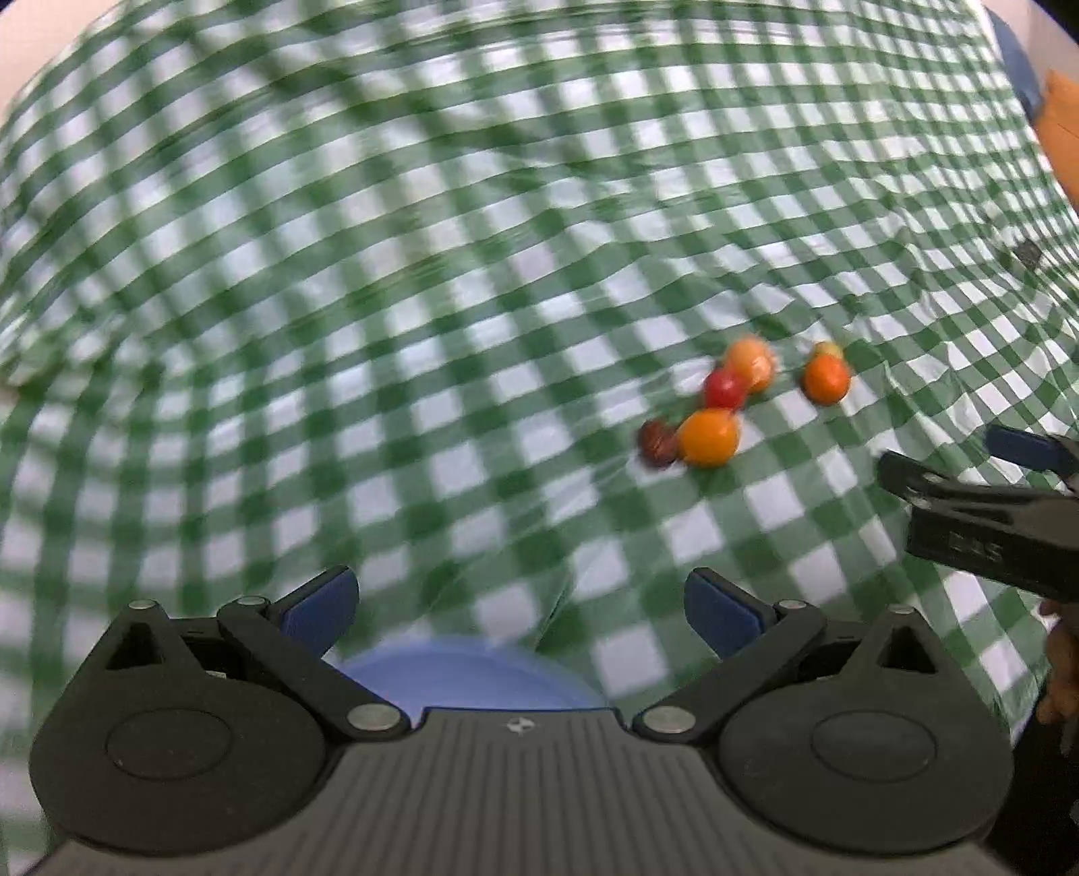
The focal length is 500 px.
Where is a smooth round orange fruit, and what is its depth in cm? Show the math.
Pixel: (709, 433)
Opposite edges: (709, 408), (709, 467)
Size in pixels = 467 - 408 = 59 px
True size: about 3.7 cm
Distance from the camera = focal length * true size / size in pixels = 500 * 3.7 / 59 = 31.4 cm
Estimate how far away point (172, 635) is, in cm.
6.9
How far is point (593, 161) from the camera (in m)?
0.432
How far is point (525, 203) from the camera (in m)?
0.432
